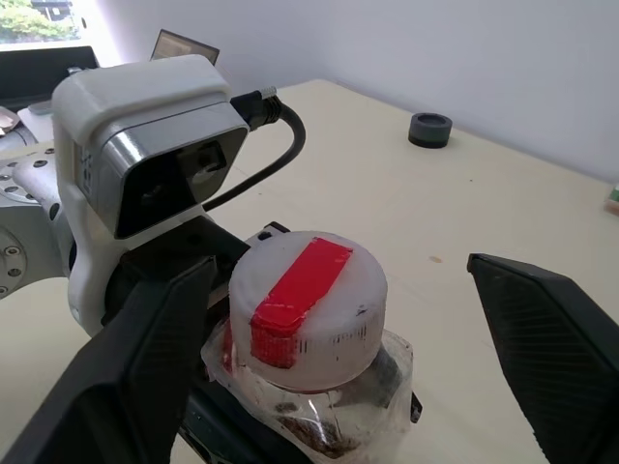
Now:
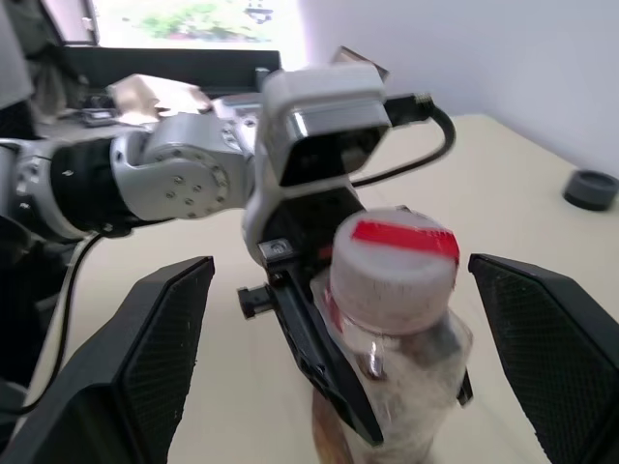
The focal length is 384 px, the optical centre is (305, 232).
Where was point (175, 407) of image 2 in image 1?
on the gripper
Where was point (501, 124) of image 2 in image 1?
[339, 84]
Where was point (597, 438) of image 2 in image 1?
on the gripper
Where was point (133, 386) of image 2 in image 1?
on the gripper
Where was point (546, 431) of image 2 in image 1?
on the gripper
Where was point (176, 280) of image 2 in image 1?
on the gripper
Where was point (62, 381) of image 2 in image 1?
on the gripper
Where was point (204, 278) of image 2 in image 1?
on the gripper
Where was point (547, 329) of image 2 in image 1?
on the gripper
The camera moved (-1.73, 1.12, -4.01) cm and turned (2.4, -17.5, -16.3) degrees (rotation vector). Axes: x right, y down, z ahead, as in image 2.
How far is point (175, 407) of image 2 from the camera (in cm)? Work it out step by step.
Same point in image 1: it moves with the camera, so can't triangulate
Depth ≈ 7.4 cm
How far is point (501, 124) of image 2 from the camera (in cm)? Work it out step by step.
Same point in image 1: (339, 84)
Lens distortion: small
Corrected for the turn = (339, 84) rotated by (-2.4, 17.5, 16.3) degrees = (504, 123)
Shift in x = 504 − 501 = 3 px, too small to triangulate
Depth ≈ 77.2 cm
